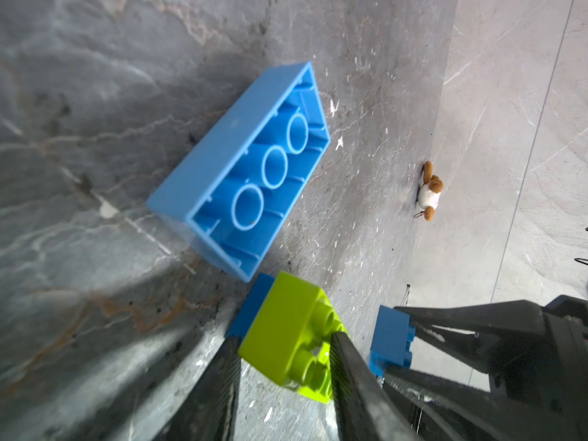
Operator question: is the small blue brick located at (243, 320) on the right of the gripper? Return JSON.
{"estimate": false}
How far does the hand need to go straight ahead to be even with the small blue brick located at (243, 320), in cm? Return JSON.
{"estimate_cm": 1.4}
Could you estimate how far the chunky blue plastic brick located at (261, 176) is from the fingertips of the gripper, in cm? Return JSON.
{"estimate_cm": 6.4}
